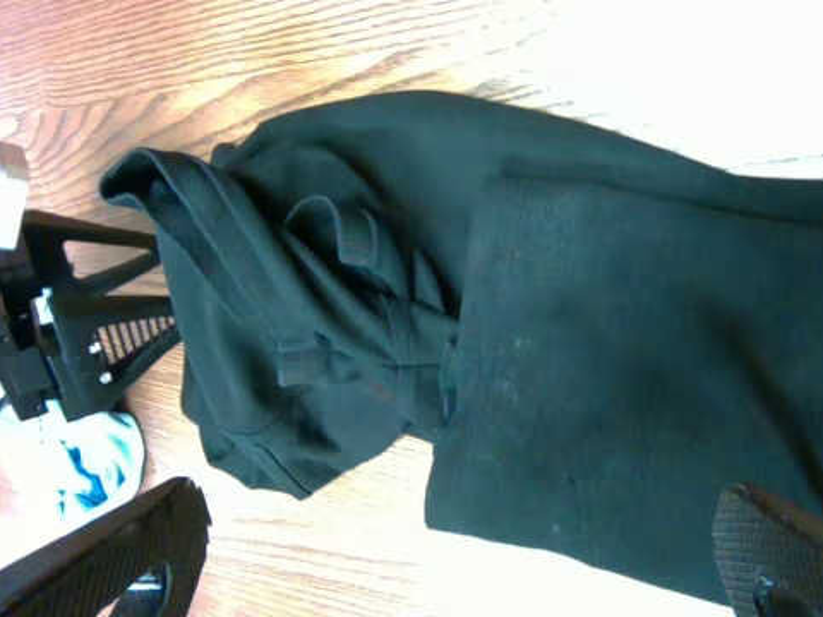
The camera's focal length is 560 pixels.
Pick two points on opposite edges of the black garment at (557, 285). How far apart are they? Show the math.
True span ≈ 18.2 cm
Edges: (513, 542), (586, 125)
Apparent span = √((586 − 513)² + (542 − 125)²) = 423 px
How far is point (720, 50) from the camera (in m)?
0.203
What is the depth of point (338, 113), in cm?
27.0
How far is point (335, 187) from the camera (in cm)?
26.3
